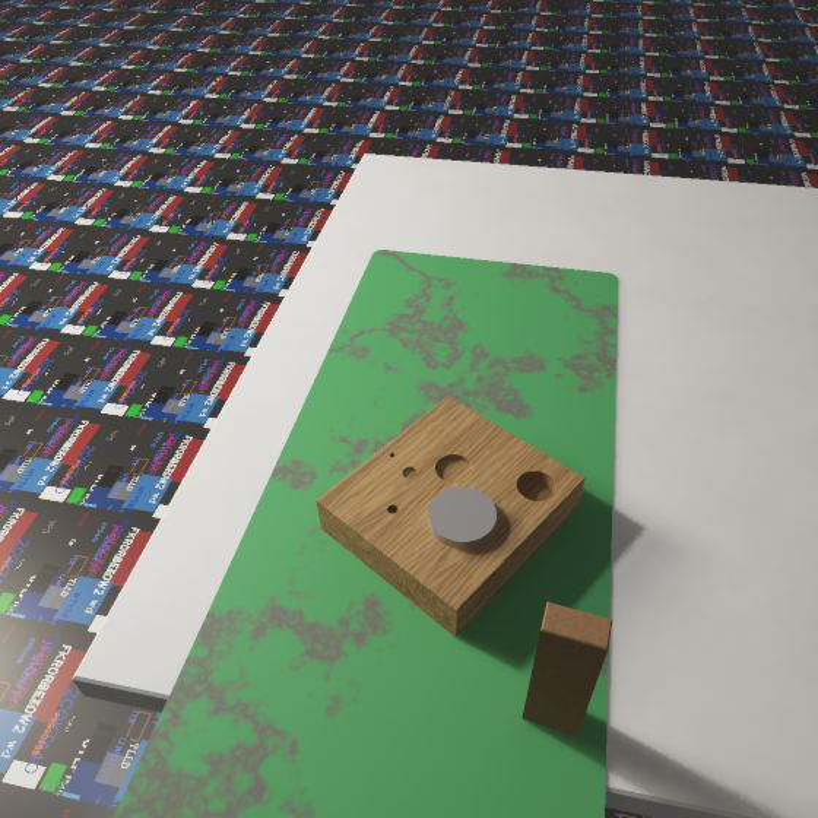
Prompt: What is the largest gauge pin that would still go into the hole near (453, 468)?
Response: ~2.7cm.

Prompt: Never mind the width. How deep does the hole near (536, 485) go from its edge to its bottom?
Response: ~1.2cm.

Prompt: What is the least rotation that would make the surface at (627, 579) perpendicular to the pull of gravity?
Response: ~0 deg.

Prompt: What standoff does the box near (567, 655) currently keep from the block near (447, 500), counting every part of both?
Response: ~5.6cm.

